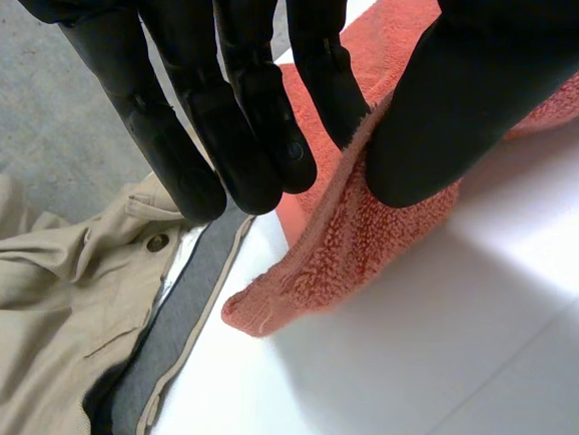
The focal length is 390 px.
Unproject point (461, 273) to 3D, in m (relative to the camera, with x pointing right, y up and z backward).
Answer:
(0.064, -0.021, -0.145)

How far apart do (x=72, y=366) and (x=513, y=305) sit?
25.7 centimetres

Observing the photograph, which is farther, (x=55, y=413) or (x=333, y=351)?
(x=55, y=413)

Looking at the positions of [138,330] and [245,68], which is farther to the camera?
[138,330]

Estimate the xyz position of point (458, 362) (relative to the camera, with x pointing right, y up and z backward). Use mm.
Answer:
(55, -47, -126)

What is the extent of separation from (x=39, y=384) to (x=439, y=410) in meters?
0.247

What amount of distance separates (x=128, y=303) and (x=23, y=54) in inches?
16.09

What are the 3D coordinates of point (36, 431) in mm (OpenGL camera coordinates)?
(-145, -123, -228)

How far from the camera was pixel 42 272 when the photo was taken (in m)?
0.310

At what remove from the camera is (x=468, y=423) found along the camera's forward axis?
0.114 metres

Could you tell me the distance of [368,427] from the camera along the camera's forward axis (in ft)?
0.435

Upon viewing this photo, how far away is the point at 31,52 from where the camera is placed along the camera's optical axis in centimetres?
49.5

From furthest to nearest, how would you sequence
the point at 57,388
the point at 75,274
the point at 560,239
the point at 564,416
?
the point at 75,274, the point at 57,388, the point at 560,239, the point at 564,416

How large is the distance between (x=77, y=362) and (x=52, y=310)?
0.067 metres

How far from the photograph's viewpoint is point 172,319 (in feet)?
0.774

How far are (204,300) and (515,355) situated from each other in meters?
0.166

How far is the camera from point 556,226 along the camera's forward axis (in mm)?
135

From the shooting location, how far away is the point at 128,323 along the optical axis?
25.1cm

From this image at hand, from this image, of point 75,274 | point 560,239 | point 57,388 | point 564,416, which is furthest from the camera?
point 75,274

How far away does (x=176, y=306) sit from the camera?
0.792 ft

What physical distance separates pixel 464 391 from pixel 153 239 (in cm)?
25.3

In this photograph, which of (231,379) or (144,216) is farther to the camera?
(144,216)

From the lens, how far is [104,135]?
0.556 m
